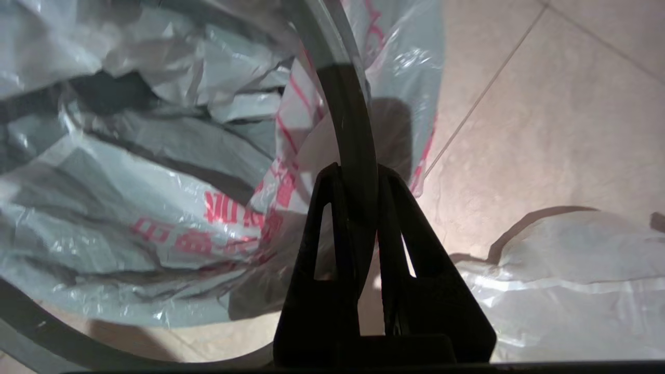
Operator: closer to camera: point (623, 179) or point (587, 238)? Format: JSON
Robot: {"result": "point (587, 238)"}
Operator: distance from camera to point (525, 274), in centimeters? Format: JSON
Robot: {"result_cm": 34.2}
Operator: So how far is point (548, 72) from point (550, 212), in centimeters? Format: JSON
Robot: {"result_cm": 17.4}
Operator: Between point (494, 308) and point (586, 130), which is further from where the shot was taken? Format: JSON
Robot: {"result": "point (586, 130)"}
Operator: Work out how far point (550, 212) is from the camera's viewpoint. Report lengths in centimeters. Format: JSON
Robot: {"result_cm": 40.2}
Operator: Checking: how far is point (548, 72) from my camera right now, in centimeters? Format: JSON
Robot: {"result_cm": 41.2}
